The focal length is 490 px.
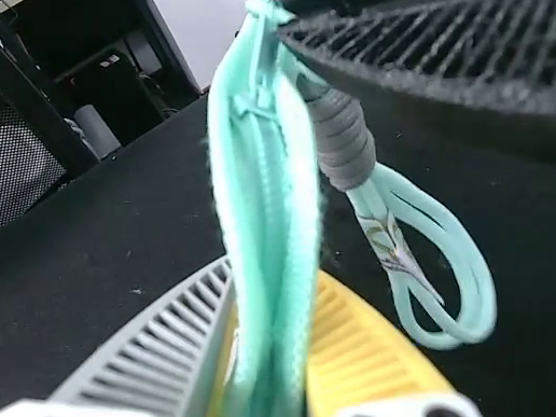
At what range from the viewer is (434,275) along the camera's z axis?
0.923ft

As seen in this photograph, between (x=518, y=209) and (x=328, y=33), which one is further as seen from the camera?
(x=518, y=209)

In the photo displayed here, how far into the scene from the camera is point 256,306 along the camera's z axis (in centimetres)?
9.0

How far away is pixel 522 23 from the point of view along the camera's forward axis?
6.7cm

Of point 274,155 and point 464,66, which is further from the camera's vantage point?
point 274,155

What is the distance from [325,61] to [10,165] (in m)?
0.635

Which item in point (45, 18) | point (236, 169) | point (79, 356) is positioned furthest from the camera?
point (45, 18)

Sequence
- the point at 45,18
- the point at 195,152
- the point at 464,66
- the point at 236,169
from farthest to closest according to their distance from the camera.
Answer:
the point at 45,18 > the point at 195,152 > the point at 236,169 > the point at 464,66

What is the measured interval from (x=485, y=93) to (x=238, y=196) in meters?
0.045

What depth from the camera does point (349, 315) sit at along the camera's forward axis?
0.322 ft

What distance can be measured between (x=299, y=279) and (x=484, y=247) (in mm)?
219

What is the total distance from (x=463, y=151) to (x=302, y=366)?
273mm

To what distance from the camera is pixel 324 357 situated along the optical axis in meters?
0.089

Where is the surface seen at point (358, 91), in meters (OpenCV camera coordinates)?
(0.014, -0.020, 0.084)

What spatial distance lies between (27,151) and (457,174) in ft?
1.767

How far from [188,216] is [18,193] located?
382 millimetres

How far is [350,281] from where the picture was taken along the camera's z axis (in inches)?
11.64

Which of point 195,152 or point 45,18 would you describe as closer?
point 195,152

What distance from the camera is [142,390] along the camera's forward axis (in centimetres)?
8.4

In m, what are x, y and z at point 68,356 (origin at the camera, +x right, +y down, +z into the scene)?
(-0.140, 0.098, 0.334)

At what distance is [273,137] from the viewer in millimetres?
96

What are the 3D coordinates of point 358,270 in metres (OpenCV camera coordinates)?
(0.048, 0.038, 0.297)

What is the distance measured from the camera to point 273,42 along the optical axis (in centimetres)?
10.4
